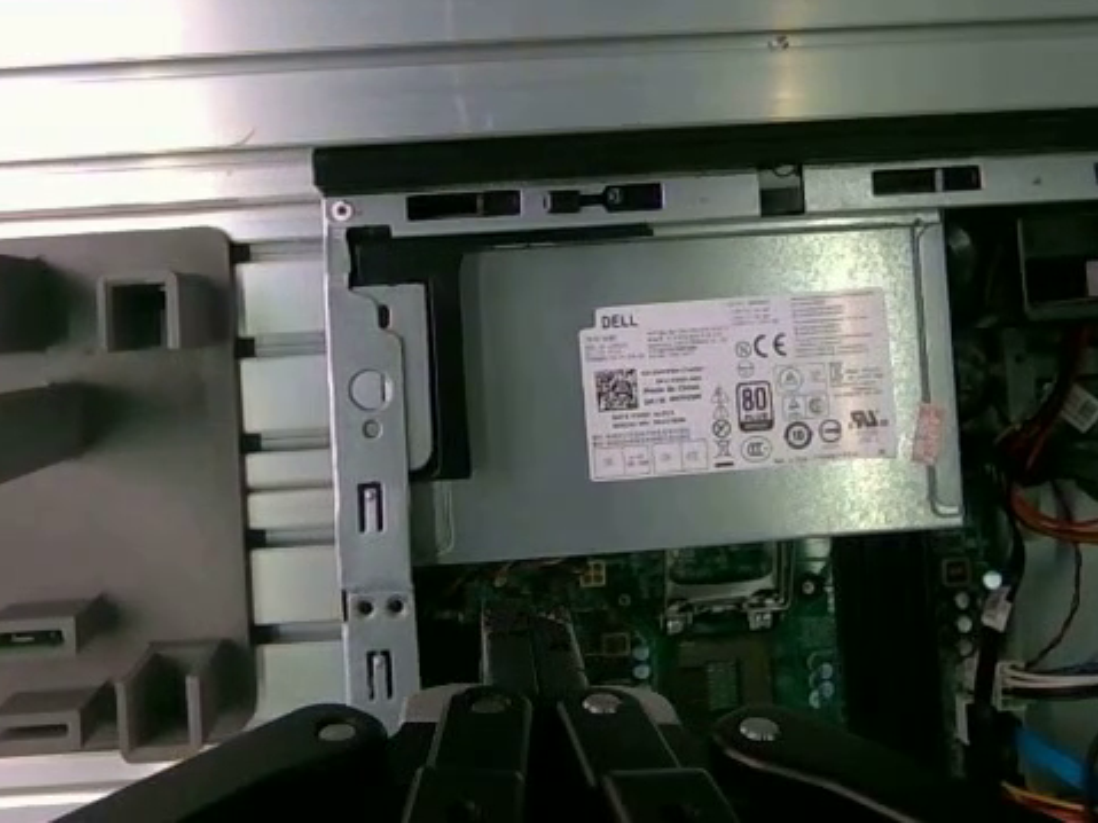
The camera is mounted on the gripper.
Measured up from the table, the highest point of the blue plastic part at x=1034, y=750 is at 0.067 metres.
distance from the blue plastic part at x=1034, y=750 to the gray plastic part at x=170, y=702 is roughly 0.324 metres
